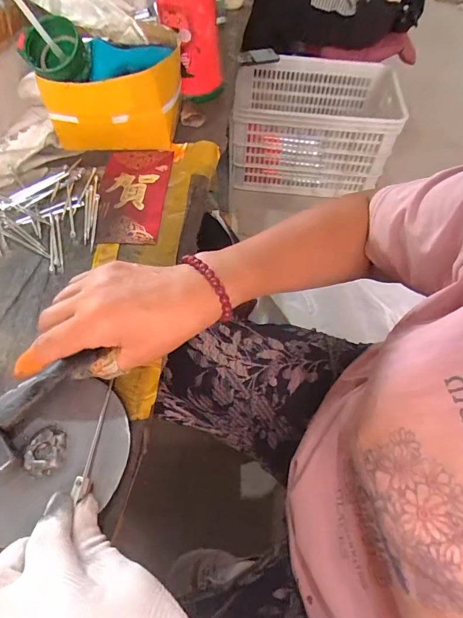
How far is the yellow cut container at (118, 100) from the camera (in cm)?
49.1
